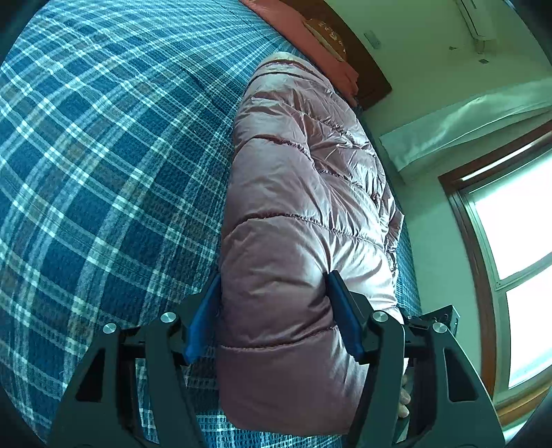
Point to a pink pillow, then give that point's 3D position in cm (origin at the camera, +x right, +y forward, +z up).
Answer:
[311, 45], at (19.3, 86.0, 100.7)

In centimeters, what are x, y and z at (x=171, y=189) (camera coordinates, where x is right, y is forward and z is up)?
(-7.3, 13.4, 2.5)

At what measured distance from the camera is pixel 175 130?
0.491 ft

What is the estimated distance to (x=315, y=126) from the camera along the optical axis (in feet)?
0.563

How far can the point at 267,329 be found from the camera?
3.38 inches

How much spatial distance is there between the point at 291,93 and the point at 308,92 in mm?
24

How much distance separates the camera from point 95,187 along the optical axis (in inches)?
3.62

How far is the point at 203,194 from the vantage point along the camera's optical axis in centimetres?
15.4

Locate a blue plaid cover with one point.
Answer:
(104, 172)

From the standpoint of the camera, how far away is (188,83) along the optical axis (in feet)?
0.579

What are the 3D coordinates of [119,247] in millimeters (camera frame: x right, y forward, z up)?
(-90, 96, -13)

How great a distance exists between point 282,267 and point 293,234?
0.71 inches

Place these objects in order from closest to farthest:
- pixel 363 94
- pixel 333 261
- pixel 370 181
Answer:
pixel 333 261 → pixel 370 181 → pixel 363 94

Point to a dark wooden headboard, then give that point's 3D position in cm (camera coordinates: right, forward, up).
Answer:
[362,69], at (68.3, 124.6, 123.5)

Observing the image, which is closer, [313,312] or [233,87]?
[313,312]

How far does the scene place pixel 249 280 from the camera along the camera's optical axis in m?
0.096

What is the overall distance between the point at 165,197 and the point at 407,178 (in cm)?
115.9

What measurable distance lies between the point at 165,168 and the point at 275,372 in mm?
144

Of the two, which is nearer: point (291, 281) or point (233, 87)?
point (291, 281)

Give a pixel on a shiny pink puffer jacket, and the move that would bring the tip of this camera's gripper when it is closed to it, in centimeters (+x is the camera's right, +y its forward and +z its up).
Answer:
[304, 172], offset (1.7, -0.2, 6.7)

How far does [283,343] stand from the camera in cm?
8.3
